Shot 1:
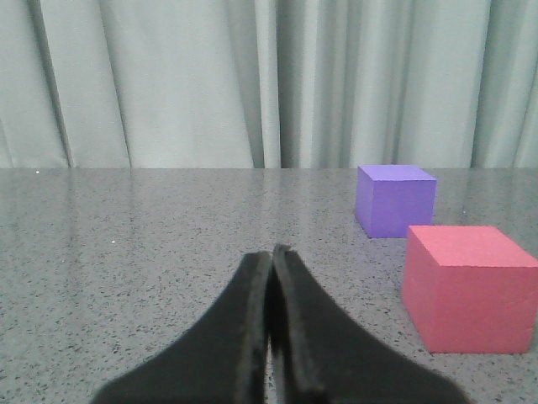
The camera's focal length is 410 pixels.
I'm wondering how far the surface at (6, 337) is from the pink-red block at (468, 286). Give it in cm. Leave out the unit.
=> 28.8
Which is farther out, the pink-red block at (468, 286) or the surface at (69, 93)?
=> surface at (69, 93)
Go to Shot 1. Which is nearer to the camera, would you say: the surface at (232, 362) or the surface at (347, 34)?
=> surface at (232, 362)
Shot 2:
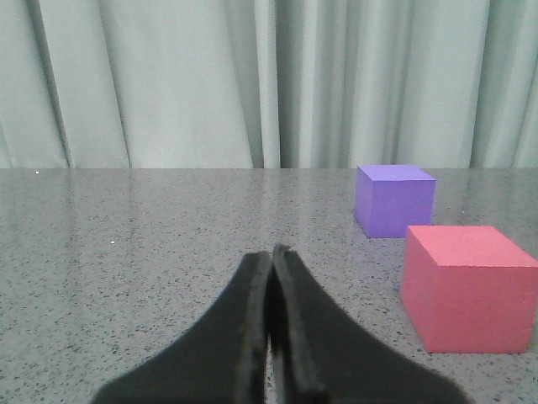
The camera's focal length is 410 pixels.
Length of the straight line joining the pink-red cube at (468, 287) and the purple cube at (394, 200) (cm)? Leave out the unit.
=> 16.6
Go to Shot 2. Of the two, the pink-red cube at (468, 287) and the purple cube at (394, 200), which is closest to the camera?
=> pink-red cube
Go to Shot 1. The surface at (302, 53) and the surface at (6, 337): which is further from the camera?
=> surface at (302, 53)
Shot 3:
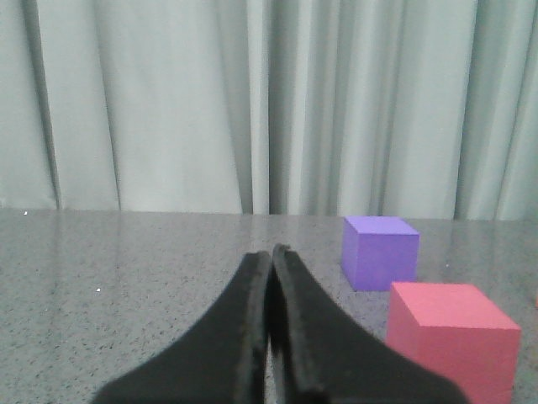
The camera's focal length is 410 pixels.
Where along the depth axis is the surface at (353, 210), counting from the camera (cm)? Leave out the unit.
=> 69.4
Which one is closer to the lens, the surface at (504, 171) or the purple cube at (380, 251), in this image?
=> purple cube at (380, 251)
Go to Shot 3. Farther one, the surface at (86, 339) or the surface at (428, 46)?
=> surface at (428, 46)
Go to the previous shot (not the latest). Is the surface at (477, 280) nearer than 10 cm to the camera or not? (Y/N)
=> N
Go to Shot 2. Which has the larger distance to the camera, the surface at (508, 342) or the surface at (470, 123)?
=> surface at (470, 123)
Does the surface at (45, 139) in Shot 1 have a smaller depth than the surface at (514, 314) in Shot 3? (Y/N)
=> N
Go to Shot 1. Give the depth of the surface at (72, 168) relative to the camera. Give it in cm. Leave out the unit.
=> 66.9
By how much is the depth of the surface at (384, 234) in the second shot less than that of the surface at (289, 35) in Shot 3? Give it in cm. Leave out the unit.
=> 24.5
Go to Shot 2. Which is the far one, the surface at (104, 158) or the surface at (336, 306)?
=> surface at (104, 158)
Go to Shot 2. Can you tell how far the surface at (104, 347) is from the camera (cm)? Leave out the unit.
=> 25.8
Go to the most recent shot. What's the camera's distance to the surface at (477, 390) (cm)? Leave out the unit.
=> 25.1
